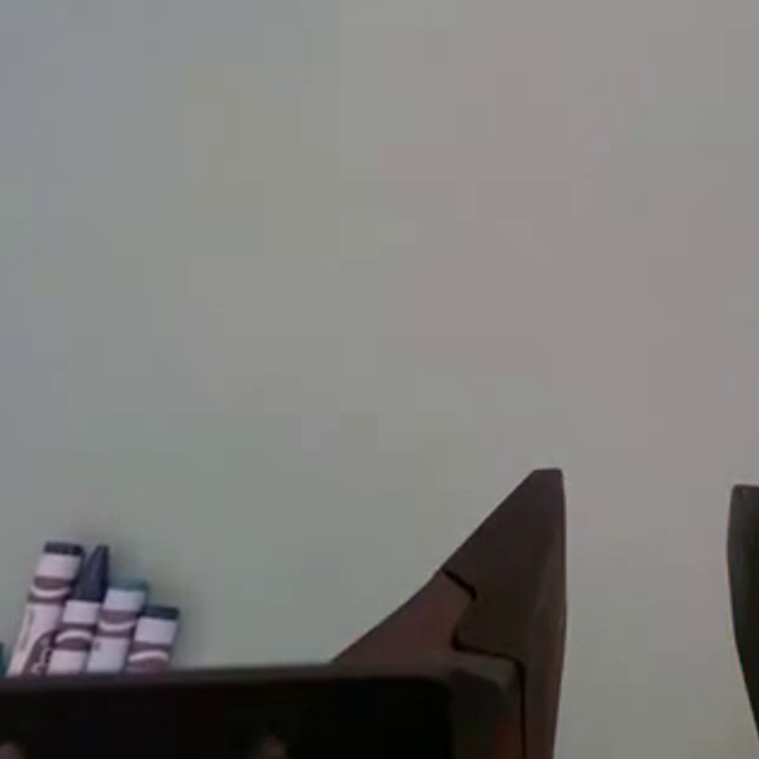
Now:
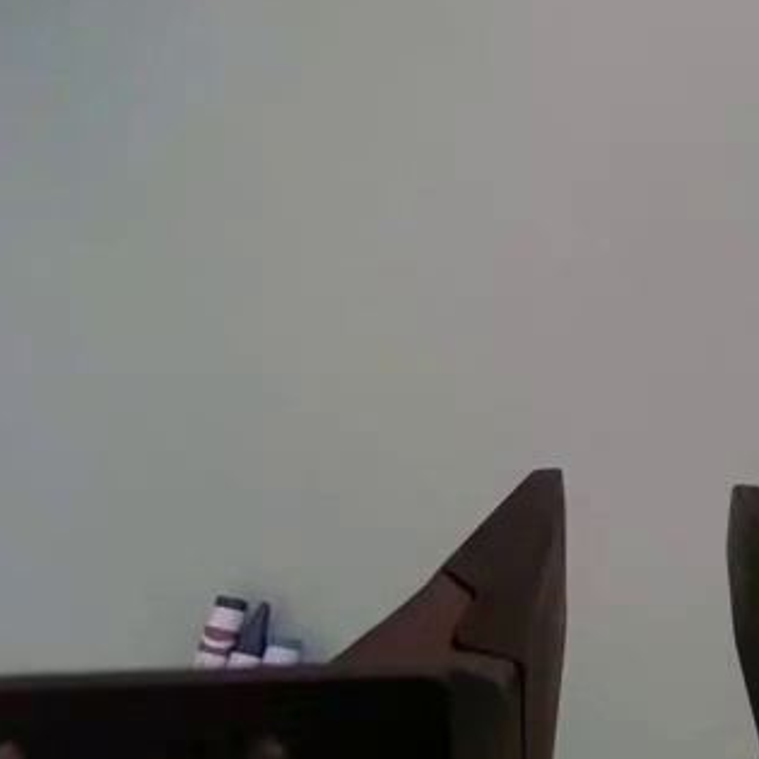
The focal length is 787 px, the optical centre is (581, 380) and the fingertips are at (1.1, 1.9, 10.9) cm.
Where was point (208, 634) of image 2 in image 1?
[37, 584]
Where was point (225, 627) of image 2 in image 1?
[57, 575]
